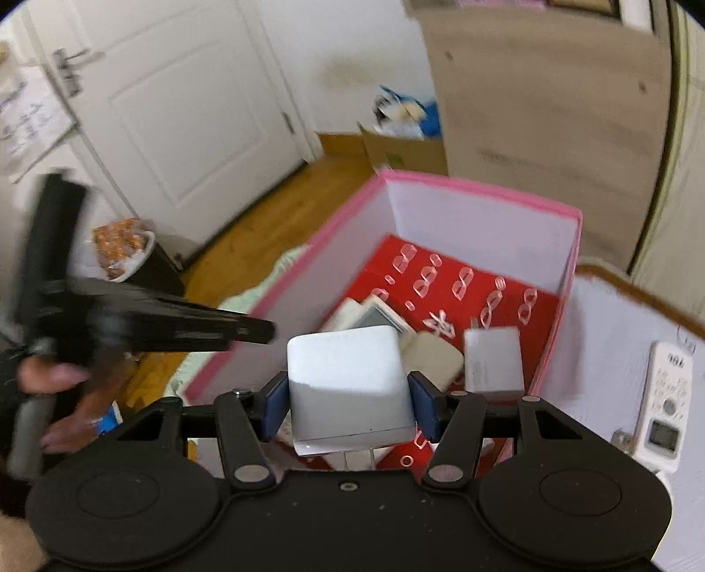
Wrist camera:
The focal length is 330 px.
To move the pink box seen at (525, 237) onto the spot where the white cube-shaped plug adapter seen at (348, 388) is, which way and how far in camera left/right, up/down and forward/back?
Left by 6.5 in, down by 3.8 in, back by 5.8 in
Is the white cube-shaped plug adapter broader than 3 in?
No
